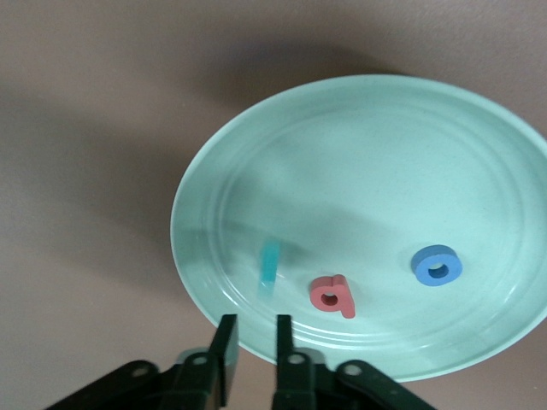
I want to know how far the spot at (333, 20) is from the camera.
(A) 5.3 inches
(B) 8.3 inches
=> (A)
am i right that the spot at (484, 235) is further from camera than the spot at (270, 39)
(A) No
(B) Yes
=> (B)
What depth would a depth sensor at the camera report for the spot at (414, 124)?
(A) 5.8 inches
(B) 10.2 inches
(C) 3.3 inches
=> (A)
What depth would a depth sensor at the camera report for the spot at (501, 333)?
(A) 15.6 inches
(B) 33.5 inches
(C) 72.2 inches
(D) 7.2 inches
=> (D)
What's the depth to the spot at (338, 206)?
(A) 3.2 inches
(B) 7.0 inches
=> (B)
